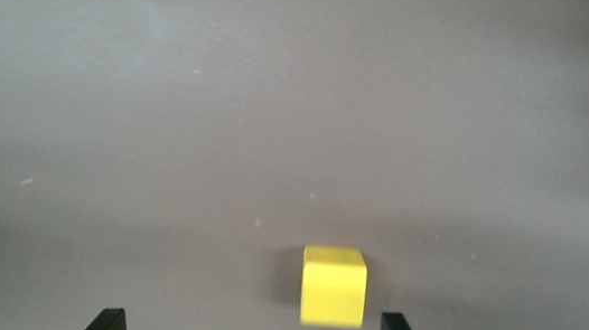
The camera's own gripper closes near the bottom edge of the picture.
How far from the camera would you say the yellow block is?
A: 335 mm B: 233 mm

A

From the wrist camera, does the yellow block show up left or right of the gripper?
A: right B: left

A

